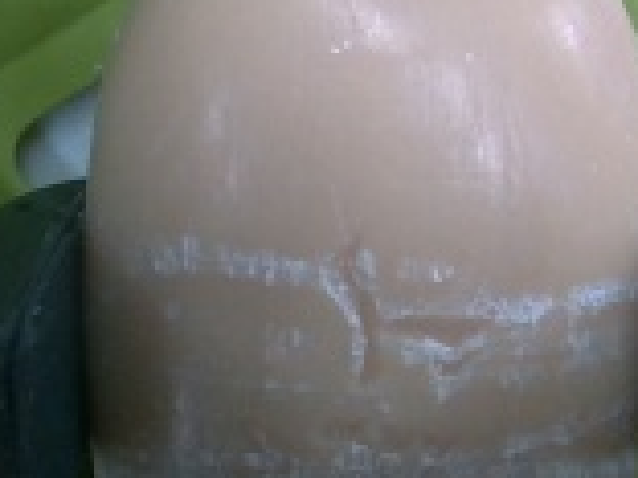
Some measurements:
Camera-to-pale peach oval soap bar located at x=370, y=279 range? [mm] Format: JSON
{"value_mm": 73}

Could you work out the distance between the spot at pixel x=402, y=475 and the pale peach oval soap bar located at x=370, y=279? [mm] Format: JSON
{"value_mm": 17}

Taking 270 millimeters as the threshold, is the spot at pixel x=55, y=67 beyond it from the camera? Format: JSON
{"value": false}

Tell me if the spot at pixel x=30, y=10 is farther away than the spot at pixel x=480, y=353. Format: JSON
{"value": true}

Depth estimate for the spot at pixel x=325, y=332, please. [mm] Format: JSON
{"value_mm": 74}

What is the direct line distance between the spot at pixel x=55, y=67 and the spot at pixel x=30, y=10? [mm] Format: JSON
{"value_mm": 8}

